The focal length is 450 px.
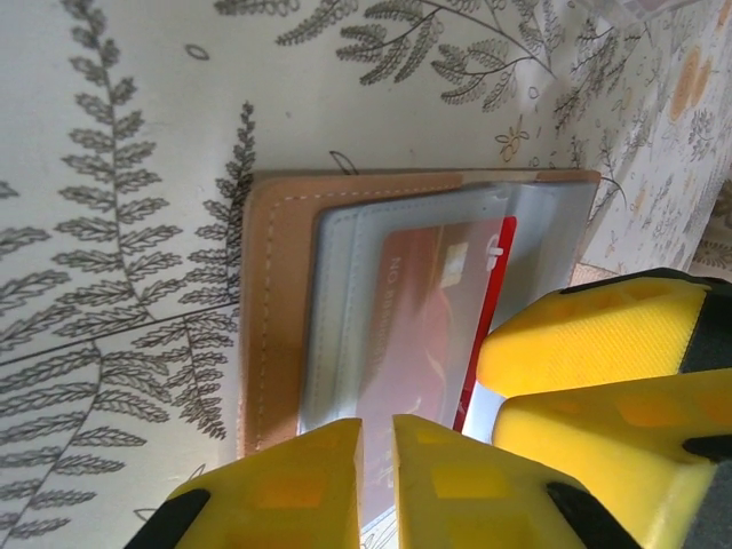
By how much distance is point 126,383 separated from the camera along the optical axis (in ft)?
0.226

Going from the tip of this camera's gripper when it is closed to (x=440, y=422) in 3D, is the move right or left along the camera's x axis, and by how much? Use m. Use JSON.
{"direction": "right", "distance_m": 0.020}

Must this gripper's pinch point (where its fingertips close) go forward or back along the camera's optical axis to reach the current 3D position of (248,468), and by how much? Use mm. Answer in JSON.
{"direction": "back", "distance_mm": 24}

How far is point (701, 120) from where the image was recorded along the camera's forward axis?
1.027 ft

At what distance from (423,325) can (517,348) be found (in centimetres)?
3.6

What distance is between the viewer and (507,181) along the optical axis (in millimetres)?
128

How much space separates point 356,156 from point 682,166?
1.076 ft

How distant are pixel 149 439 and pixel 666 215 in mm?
377

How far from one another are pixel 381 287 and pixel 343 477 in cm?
4.0

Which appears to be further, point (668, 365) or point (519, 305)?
point (519, 305)

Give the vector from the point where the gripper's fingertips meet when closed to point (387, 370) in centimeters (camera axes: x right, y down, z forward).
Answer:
(0.2, -1.2, 1.2)

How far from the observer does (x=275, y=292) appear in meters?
0.078

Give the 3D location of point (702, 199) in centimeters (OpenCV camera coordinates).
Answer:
(33.6, -7.6, 44.5)

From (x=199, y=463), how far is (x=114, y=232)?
49 millimetres

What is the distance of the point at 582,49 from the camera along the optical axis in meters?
0.143

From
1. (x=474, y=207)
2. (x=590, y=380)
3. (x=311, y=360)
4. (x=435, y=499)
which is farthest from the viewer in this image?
(x=590, y=380)

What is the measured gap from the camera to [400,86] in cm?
9.0

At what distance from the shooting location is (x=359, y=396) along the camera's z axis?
10.2cm

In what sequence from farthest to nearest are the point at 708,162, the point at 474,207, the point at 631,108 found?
the point at 708,162
the point at 631,108
the point at 474,207

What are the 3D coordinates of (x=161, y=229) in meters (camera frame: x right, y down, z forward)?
(-0.031, -0.007, 0.065)

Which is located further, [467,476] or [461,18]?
[461,18]

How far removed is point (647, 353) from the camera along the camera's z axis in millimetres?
125

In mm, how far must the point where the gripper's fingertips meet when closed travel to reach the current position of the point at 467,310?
45

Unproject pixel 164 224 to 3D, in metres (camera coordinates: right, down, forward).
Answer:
(-0.030, -0.007, 0.065)

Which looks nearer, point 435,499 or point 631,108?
point 435,499

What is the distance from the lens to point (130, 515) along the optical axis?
0.078 metres

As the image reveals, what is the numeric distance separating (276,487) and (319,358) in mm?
25
